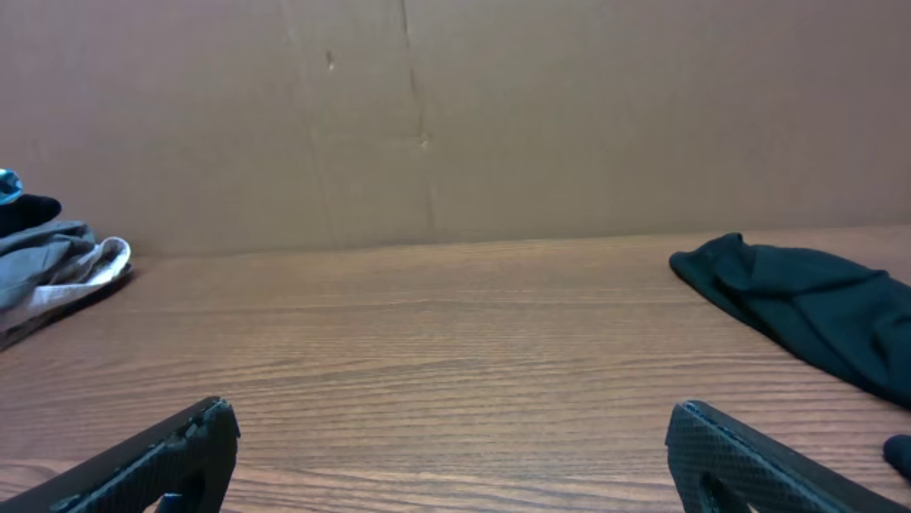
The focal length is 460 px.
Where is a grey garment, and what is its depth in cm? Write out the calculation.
Pixel: (49, 247)
Edge pixels: (24, 231), (52, 281)
Span in the image = sqrt((52 - 24)**2 + (281 - 231)**2) = 57 px
Actual span ~ 6.4 cm
Distance = focal length * actual span / span in the image = 460 * 6.4 / 57 = 51.6 cm
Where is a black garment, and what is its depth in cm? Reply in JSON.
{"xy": [827, 305], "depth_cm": 36.9}
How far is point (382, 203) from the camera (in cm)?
64.4
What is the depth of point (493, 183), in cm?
61.8
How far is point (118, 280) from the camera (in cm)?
65.1
